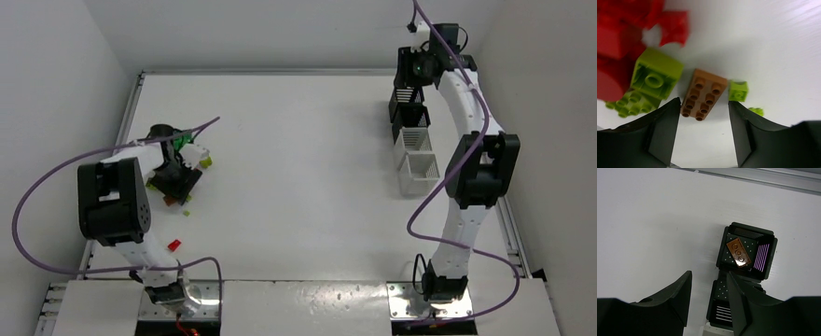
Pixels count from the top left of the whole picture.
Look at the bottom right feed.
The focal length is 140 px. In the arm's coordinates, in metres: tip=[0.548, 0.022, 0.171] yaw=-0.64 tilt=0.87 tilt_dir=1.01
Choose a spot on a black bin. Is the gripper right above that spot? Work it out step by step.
Black bin: pixel (748, 232)
Going straight down, the gripper lands at: (717, 263)
Gap right in the image ≈ 0.060 m
Gap up in the image ≈ 0.061 m
Image right, in the arm's axes = (cos(yaw), sin(yaw)) = (cos(-0.64), sin(-0.64)) = (0.802, -0.597)
Image up, in the arm's axes = (-sin(yaw), cos(yaw)) = (0.597, 0.802)
Move = gap right × image right + gap up × image up = 0.060 × (0.802, -0.597) + 0.061 × (0.597, 0.802) = (0.085, 0.013) m
New position = tip + move = (0.548, 0.022) + (0.085, 0.013) = (0.633, 0.035) m
Distance to move = √(0.085² + 0.013²) = 0.086 m
Lined up (within 0.02 m)? 0.086 ≥ 0.02, so no
